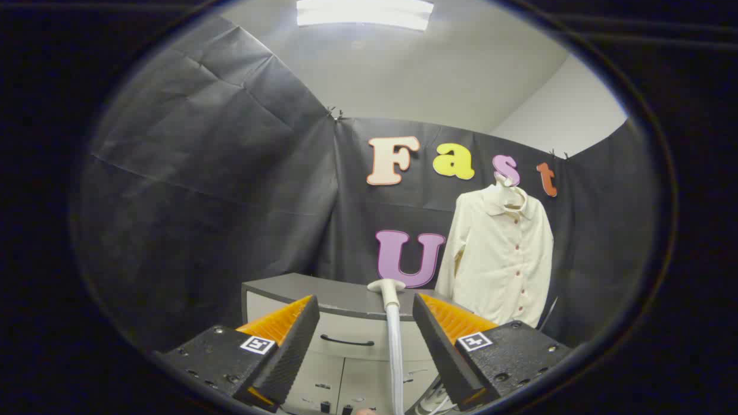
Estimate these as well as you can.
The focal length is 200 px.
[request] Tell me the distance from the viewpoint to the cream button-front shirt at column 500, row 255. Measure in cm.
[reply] The depth is 48.4 centimeters.
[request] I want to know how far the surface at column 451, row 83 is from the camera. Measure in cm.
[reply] I'd estimate 168.5 centimeters.
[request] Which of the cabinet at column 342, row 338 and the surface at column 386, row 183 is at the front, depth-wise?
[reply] The cabinet at column 342, row 338 is closer.
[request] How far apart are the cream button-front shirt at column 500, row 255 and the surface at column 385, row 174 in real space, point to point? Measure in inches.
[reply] approx 26.4 inches
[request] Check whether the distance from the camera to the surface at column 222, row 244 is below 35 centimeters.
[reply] No.
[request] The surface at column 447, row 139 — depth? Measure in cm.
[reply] 103.3 centimeters, roughly.
